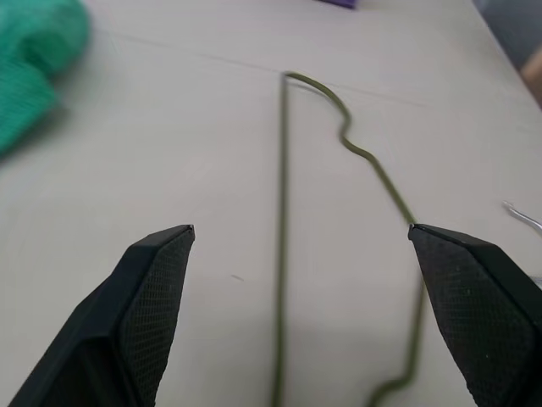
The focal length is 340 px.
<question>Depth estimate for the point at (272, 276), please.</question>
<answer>162 mm</answer>
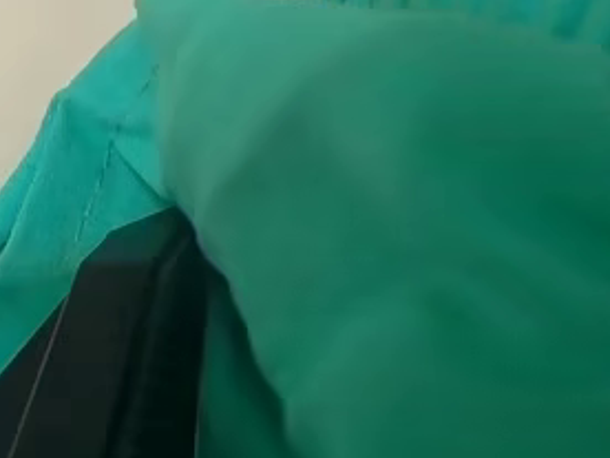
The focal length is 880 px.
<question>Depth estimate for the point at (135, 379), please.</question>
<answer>67 mm</answer>
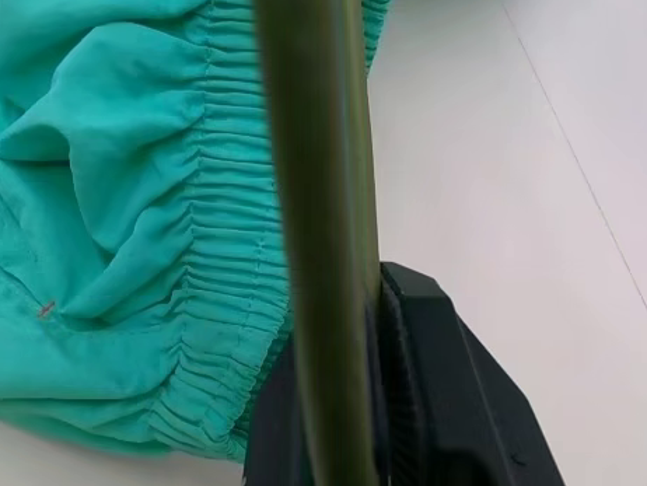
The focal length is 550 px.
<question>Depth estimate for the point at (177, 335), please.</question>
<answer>103 mm</answer>
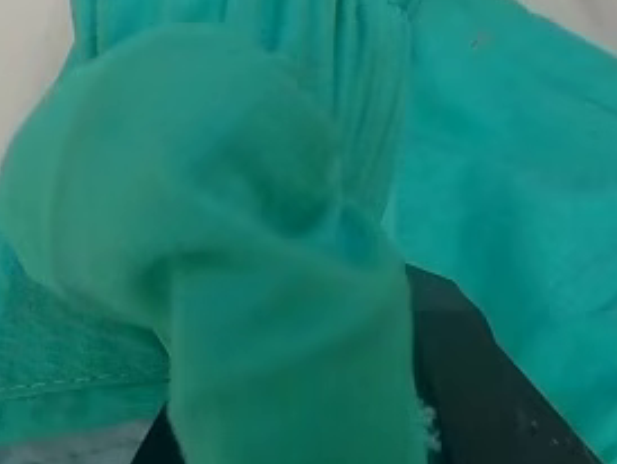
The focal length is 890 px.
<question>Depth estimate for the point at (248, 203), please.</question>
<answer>68 mm</answer>
